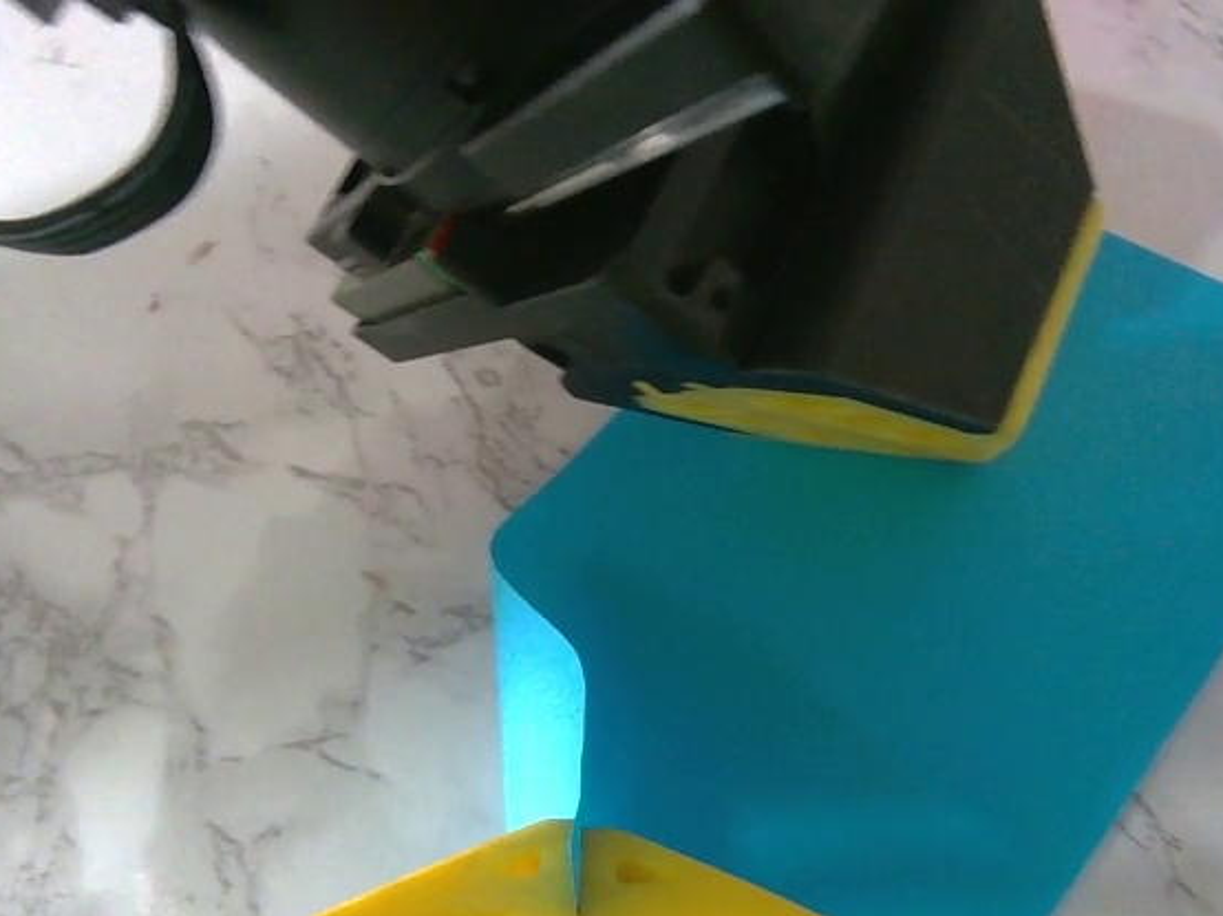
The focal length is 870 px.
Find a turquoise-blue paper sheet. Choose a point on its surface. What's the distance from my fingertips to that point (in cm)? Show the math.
Where the fingertips would meet: pixel (579, 872), depth ≈ 9.3 cm
Turquoise-blue paper sheet: pixel (879, 685), depth ≈ 13.2 cm
Ahead = object depth - fingertip depth = 13.2 - 9.3 = 3.9 cm
Right of the fingertips ≈ 4.6 cm
Down from the fingertips ≈ -1.3 cm
Distance = √(ahead² + right² + down²) = √(3.9² + 4.6² + (-1.3)²) = 6.2 cm
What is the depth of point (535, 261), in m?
0.094
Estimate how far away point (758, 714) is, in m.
0.134
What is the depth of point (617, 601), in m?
0.145
